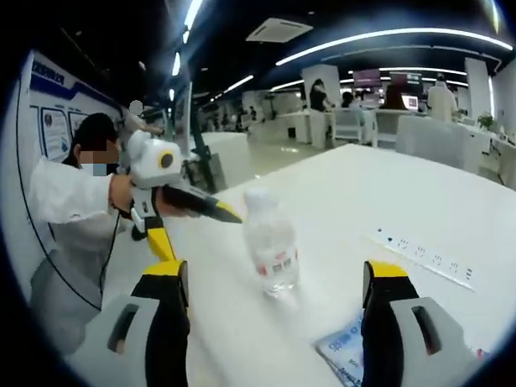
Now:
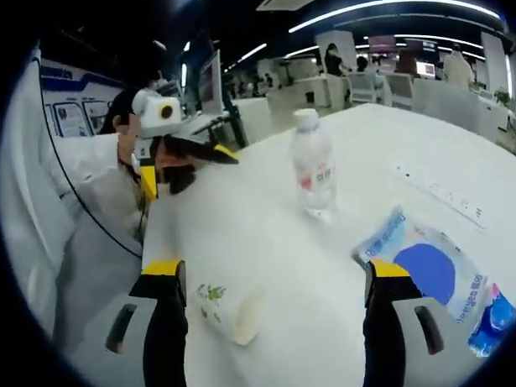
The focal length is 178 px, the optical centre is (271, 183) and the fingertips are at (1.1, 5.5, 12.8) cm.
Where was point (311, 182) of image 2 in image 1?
[267, 272]
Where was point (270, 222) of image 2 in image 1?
[227, 303]
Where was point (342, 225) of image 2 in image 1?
[306, 309]
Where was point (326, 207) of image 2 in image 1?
[288, 288]
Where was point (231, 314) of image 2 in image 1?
out of view
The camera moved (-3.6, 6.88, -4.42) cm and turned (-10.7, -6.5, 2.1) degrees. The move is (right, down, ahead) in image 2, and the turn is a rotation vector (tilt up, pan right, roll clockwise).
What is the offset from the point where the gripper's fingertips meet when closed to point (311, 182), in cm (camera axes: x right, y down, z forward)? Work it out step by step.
Same point in image 1: (267, 272)
Lens distortion: too large to triangulate
Estimated depth ≈ 25.0 cm
Right of the camera = (x − centre x) × depth ÷ focal length = (311 − 271) × 25.0 ÷ 178 = 5.6 cm
Down from the camera = (y − centre y) × depth ÷ focal length = (182 − 183) × 25.0 ÷ 178 = -0.1 cm
Offset = (right, down, depth) − fingertips = (5.6, -0.1, 25.0) − (1.1, 5.5, 12.8) = (4.5, -5.6, 12.2) cm
Between the fingers? no
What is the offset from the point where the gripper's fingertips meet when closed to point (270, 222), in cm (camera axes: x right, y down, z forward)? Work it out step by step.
Same point in image 1: (227, 303)
Lens distortion: too large to triangulate
Estimated depth ≈ 31.7 cm
Right of the camera ≈ -0.2 cm
Down from the camera ≈ 7.1 cm
Offset = (right, down, depth) − fingertips = (-0.2, 7.1, 31.7) − (1.1, 5.5, 12.8) = (-1.3, 1.6, 18.9) cm
Between the fingers? no
